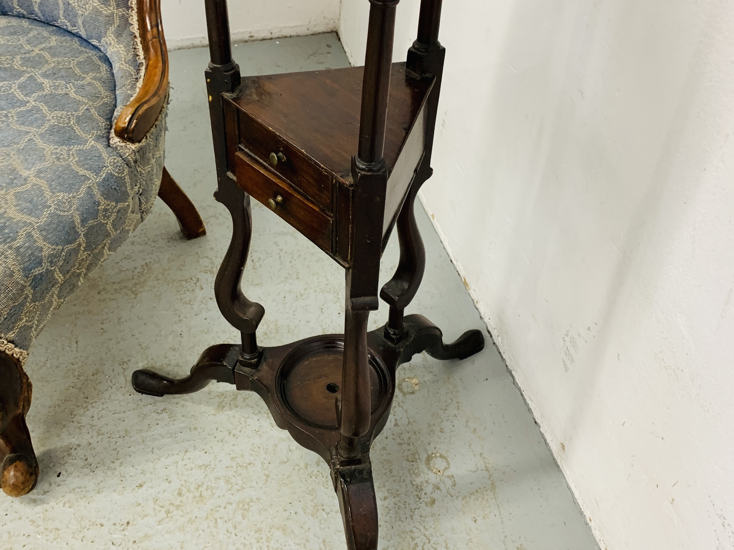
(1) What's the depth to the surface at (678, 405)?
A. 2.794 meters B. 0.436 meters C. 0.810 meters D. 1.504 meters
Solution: C.
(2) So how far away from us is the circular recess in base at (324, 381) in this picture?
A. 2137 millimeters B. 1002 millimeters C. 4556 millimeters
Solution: B.
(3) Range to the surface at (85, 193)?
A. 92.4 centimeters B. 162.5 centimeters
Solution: A.
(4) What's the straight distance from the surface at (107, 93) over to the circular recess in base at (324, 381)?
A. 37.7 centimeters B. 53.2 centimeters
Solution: A.
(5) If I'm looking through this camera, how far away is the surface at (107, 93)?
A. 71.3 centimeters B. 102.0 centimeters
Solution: B.
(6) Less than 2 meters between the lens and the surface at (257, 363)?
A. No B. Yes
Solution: B.
